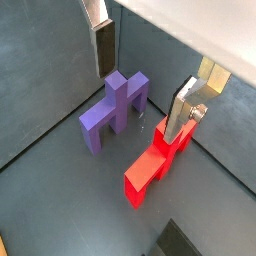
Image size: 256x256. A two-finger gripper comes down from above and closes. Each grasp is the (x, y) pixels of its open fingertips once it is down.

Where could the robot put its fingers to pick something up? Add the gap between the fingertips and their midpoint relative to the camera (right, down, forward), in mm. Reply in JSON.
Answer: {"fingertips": [[102, 86], [132, 106]], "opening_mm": 74, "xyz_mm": [-16, -49, 308]}

